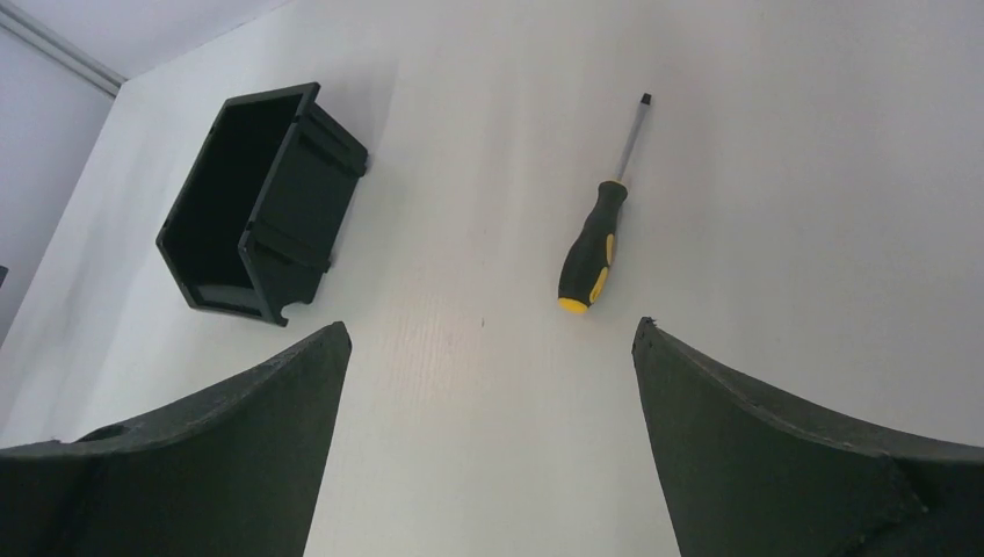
[request] Compute the lateral displacement of the screwdriver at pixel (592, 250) from the center of the fingertips.
[reply] Right: 2.2 in
[request] Robot self-check: advance 3 in in gripper direction; still short of the screwdriver? Return a boolean.
[reply] True
